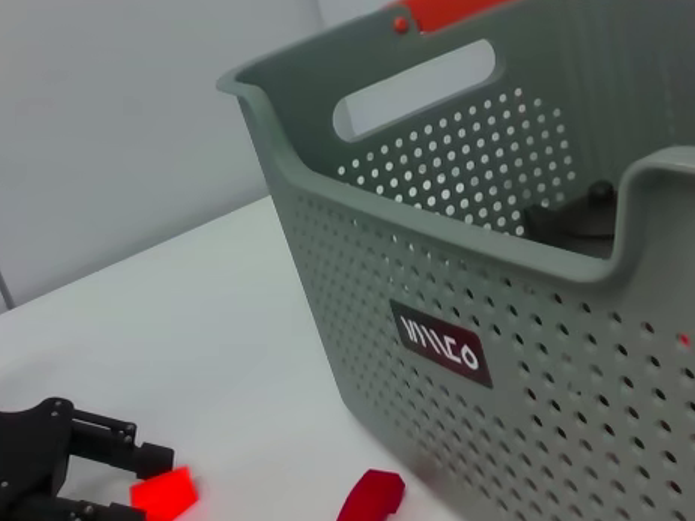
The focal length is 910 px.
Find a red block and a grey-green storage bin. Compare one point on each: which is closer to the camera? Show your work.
Red block: pixel (167, 494), depth ≈ 47.3 cm
Grey-green storage bin: pixel (541, 397), depth ≈ 29.4 cm
Compare the depths: 29.4 < 47.3
Answer: grey-green storage bin
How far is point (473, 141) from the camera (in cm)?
54.0
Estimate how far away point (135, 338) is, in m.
0.683
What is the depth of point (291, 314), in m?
0.641
